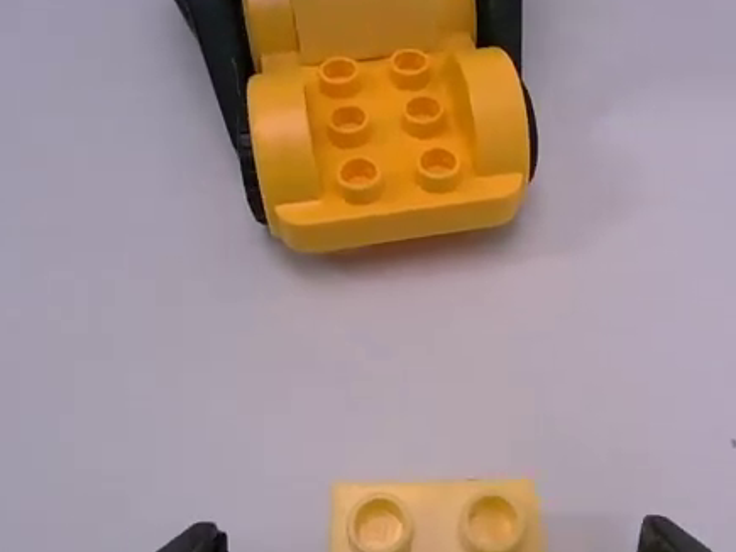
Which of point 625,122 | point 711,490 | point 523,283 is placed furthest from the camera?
point 625,122

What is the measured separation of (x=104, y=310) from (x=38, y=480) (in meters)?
0.038

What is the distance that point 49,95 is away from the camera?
19.2cm

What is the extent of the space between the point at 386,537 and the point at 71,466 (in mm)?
67

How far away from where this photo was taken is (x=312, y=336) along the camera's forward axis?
14.1 centimetres

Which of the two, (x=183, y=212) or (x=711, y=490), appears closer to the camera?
(x=711, y=490)

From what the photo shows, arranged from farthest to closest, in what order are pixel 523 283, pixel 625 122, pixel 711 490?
pixel 625 122
pixel 523 283
pixel 711 490

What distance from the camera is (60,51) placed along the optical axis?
8.03 inches

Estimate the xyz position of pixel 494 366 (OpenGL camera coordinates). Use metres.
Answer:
(0.026, -0.019, -0.133)

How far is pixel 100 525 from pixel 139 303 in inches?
1.88

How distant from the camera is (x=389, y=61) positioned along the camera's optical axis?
0.152 meters

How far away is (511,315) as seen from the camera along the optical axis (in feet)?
0.460

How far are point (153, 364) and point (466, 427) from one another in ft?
0.214

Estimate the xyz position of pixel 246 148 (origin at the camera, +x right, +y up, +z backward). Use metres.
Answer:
(-0.026, 0.027, -0.146)

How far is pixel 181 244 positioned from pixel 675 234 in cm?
11.5

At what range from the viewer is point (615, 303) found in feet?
0.460

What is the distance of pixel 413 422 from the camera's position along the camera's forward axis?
12.7 cm

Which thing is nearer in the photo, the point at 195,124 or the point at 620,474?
the point at 620,474

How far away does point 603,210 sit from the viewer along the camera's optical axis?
0.510 ft

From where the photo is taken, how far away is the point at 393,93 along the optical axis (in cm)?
15.1

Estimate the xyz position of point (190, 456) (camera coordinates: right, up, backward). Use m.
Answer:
(-0.033, -0.034, -0.127)

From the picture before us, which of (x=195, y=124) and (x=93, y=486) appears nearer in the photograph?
(x=93, y=486)

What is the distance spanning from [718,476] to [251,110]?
11.4 centimetres
